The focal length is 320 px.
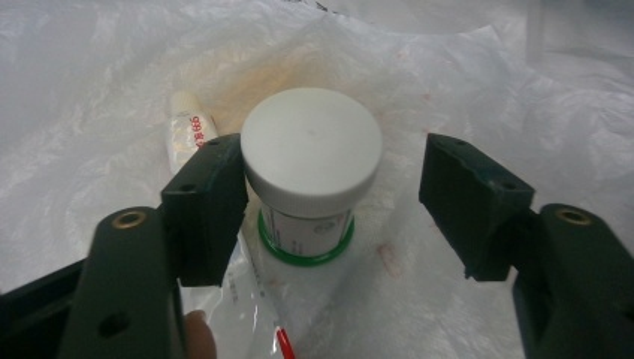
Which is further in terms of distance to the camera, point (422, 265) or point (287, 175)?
point (422, 265)

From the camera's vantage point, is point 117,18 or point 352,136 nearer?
point 352,136

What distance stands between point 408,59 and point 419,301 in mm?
144

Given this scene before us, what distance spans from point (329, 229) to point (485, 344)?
7.0cm

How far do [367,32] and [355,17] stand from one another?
0.017 m

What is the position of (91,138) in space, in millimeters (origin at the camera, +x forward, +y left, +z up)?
(148, 103, 19)

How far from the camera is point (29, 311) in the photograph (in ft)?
0.178

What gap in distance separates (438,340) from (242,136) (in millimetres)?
97

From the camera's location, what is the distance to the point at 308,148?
0.092 metres

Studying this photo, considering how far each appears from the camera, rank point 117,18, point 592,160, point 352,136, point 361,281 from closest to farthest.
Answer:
point 352,136 < point 361,281 < point 592,160 < point 117,18

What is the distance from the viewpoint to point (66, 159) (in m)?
0.141

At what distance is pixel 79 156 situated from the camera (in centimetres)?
14.2

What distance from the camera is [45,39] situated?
0.172m

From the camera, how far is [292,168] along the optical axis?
88 millimetres

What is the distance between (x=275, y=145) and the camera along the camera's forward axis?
0.091 m

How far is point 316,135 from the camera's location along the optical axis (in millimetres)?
95

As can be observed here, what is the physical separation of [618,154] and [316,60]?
159 mm

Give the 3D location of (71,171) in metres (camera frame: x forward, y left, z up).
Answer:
(0.138, 0.105, 0.003)

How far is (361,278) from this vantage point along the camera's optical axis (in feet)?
0.406

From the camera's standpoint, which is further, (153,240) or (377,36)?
(377,36)

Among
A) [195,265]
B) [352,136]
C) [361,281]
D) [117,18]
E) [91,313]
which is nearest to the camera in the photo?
[91,313]

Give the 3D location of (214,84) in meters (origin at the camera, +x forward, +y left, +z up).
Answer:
(0.177, 0.055, 0.052)
